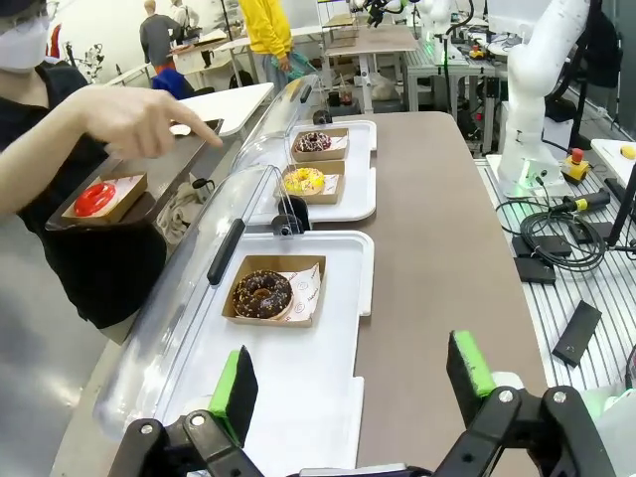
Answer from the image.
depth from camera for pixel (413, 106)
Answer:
2391 mm or so.
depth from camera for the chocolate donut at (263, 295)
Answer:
540 mm or so.
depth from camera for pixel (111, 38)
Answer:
3504 mm or so.
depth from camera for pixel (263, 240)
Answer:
661 mm or so.
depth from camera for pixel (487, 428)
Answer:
74 mm or so.
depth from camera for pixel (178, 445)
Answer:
86 mm or so.
